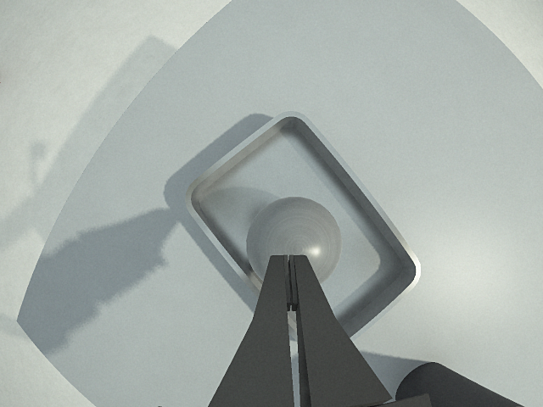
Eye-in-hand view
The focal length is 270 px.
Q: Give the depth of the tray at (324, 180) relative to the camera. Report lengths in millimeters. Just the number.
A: 197
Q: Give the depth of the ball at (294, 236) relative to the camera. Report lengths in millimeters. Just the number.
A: 137
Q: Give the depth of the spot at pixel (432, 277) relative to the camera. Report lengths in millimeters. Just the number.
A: 196
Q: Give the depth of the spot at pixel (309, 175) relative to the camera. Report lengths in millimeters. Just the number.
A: 197
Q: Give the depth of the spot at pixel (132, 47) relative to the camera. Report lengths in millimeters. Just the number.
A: 904
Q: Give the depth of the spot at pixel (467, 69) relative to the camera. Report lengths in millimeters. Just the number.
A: 210
